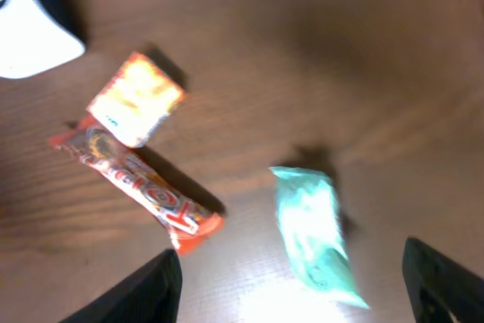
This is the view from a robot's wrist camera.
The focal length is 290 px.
To grab the mint-green packet at <306, 200> from the side while staying clear of the snack packet at <189, 222>, approach from its left or right side, camera's view? right
If you cut the photo vertically between the mint-green packet at <306, 200> and the snack packet at <189, 222>, would the snack packet at <189, 222> be on the right-hand piece? no
